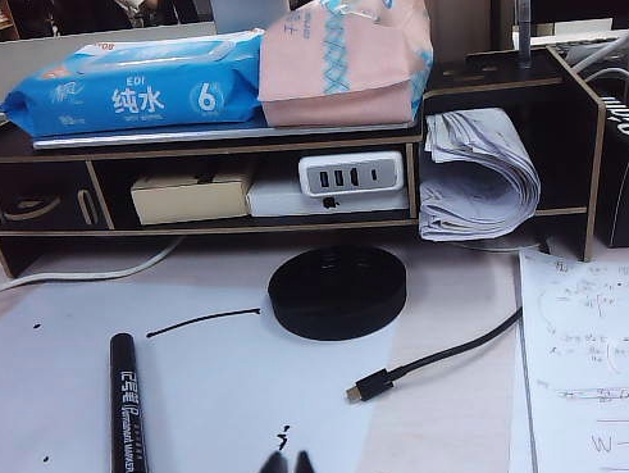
How far is the marker @ 127,421 from me, looking through this camera? Answer in a sentence.
In this image, the depth of the marker @ 127,421 is roughly 32.4 cm.
What depth would a depth sensor at the camera report for the round black puck @ 337,291? Answer in a sentence.
The distance between the camera and the round black puck @ 337,291 comes out to 41.8 cm.
How far into the scene is pixel 81,462, counting from the camera? Tell me briefly.
The range from the camera to pixel 81,462 is 32.4 cm.
Where along the depth axis is pixel 82,60, counting from the camera? Tell me briefly.
The camera sees pixel 82,60 at a depth of 49.3 cm.
Distance of pixel 338,72 from the lens? Tell me briefly.
Along the camera's viewing axis, pixel 338,72 is 40.0 cm out.
Need depth of pixel 255,54 from the camera. Tell me briefly.
The depth of pixel 255,54 is 43.6 cm.
Estimate the distance from the camera to pixel 283,100. Tell me briefly.
The distance between the lens and pixel 283,100 is 40.3 cm.
